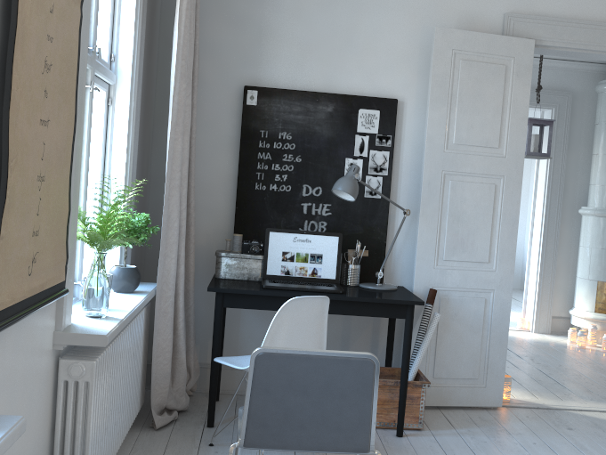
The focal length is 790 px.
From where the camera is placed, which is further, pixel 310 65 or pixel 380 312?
pixel 310 65

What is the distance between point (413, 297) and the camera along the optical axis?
4.34 m

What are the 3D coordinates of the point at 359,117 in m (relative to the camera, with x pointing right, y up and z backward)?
(0.35, 0.68, -4.87)

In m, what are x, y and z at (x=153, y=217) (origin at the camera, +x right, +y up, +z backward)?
(-0.92, 0.06, -4.89)

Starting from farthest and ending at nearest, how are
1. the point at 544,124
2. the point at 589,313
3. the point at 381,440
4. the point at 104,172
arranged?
the point at 589,313, the point at 544,124, the point at 381,440, the point at 104,172

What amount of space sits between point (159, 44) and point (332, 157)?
1250mm

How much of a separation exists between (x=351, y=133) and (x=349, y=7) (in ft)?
2.55

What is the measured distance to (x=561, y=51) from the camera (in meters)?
5.00

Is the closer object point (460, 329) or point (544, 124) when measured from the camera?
point (460, 329)

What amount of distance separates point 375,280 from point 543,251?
3747mm

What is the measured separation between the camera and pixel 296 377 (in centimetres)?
258

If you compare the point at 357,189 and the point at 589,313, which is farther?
the point at 589,313

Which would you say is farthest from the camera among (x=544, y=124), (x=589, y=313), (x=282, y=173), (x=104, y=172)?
(x=589, y=313)

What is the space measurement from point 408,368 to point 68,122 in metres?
2.42

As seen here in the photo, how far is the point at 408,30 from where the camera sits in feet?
16.1

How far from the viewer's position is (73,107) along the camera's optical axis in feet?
8.71

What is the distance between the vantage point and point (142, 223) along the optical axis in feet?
12.4

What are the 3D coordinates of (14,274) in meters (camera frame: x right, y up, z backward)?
(-0.79, -0.13, -2.19)

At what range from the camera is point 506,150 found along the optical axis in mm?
4892

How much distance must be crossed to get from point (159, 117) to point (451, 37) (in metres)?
1.84

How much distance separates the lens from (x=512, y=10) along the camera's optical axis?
494cm

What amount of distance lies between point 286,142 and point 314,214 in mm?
474

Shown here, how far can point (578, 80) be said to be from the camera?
8.05m
